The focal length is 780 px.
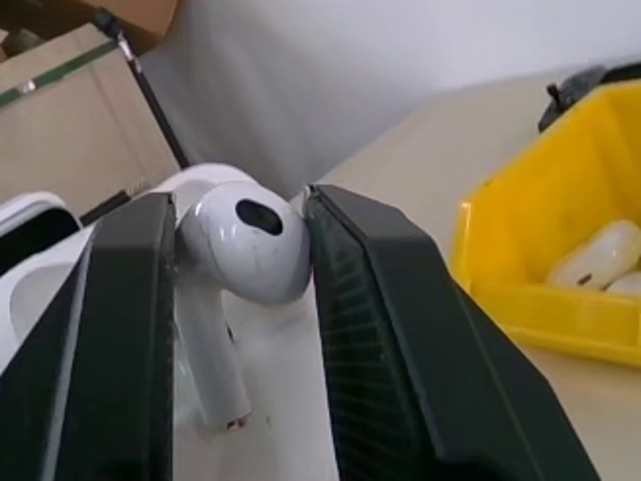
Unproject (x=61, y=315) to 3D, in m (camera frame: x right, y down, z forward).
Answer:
(-0.023, 0.007, 0.069)

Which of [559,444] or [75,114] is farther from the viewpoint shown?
[75,114]

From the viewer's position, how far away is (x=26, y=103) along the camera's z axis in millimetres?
1010

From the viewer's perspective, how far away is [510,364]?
0.230 feet

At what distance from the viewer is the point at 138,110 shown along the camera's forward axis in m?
1.115

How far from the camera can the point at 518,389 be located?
0.069 m

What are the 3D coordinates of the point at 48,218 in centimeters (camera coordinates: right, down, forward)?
(-7.5, -0.6, 20.5)

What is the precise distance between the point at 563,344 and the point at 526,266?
0.193 ft

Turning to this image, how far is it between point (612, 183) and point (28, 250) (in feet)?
1.205

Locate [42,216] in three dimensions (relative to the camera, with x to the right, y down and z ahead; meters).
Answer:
(-0.076, -0.006, 0.204)

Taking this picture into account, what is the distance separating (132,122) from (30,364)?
1090 mm

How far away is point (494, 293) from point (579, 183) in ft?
0.292

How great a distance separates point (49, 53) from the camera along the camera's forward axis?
1.026m

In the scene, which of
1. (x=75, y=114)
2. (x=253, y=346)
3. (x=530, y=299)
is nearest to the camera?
(x=253, y=346)

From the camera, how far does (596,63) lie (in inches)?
31.63

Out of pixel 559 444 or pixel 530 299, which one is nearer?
pixel 559 444

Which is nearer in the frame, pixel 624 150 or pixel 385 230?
pixel 385 230

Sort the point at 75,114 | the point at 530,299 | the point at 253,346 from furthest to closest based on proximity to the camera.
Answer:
the point at 75,114 > the point at 530,299 > the point at 253,346

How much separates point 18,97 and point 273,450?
100.5 cm

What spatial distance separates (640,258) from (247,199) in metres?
0.373

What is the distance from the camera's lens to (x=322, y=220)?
91mm

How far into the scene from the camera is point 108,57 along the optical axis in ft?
3.548

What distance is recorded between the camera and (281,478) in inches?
4.45
